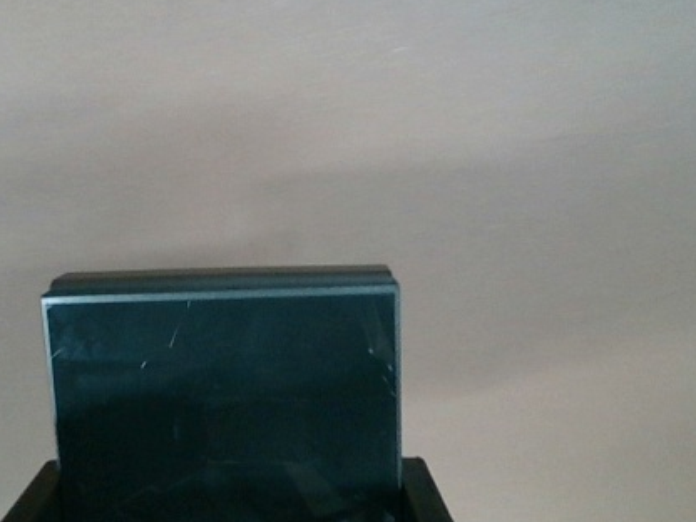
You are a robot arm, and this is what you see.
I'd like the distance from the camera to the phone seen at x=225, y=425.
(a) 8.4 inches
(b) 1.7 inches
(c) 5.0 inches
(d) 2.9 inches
c
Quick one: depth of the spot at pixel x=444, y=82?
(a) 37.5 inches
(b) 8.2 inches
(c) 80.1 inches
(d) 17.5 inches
b
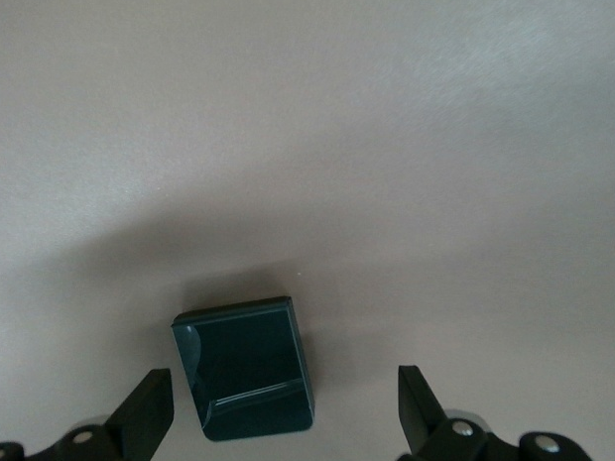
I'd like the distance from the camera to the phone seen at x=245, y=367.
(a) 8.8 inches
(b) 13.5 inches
a
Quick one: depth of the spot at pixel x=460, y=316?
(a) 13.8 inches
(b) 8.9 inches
b
